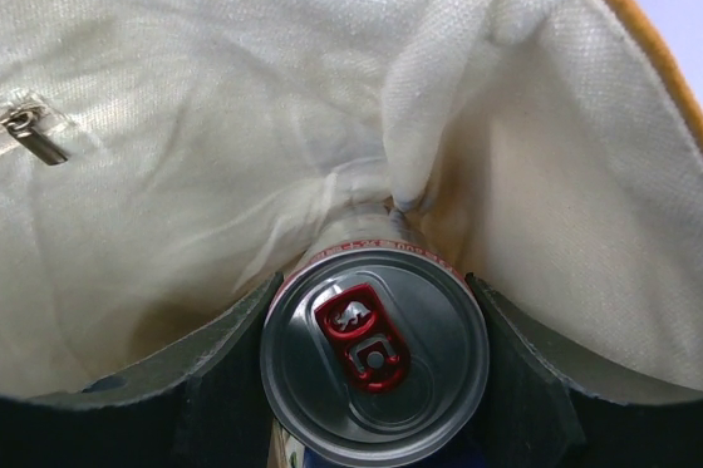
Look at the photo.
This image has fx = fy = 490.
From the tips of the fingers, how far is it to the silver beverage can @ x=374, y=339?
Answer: approx 4.3 cm
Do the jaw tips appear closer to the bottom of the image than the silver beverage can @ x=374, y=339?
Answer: no
